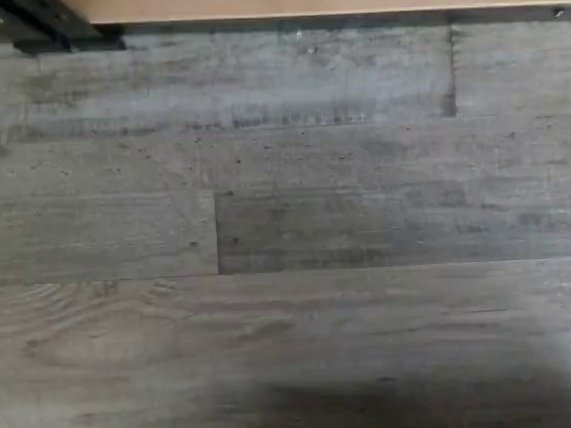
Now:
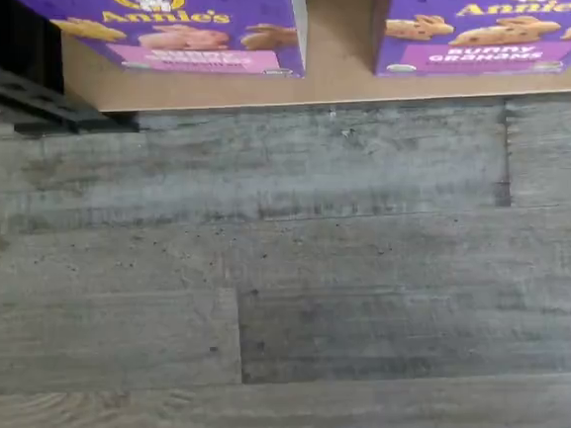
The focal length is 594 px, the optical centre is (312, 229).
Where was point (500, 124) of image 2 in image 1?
[446, 43]
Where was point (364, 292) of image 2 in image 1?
[327, 192]
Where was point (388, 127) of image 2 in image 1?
[348, 45]
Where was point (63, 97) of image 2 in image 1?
[56, 0]
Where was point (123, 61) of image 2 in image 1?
out of view
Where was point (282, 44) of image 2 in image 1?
out of view
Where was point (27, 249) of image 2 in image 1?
[25, 155]
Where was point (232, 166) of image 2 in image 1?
[209, 81]
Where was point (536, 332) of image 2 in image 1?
[477, 226]
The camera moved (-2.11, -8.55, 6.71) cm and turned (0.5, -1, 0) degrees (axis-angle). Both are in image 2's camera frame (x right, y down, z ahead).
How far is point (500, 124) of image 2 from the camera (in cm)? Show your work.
Match in image 1: (446, 43)
Lens distortion: small
With the camera's turn undone = (446, 43) rotated by (-0.5, 1, 0) degrees = (457, 48)
Parallax in y = 48 - 124 = -76 px
Pixels from centre = 48 - 229 = -181 px
Depth = (focal length * move down - pixels from centre * move ahead) / parallax = (594 * (-8.55) - (-181) * 6.71) / (-76) = (-5078.7 - (-1214.51)) / (-76) = -3864.19 / (-76) = 50.8 cm
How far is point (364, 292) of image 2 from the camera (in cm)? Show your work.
Match in image 1: (327, 192)
Lens distortion: small
With the camera's turn undone = (327, 192) rotated by (-0.5, 1, 0) degrees = (337, 197)
Parallax in y = 197 - 292 = -95 px
Pixels from centre = 197 - 229 = -32 px
Depth = (focal length * move down - pixels from centre * move ahead) / parallax = (594 * (-8.55) - (-32) * 6.71) / (-95) = (-5078.7 - (-214.72)) / (-95) = -4863.98 / (-95) = 51.2 cm
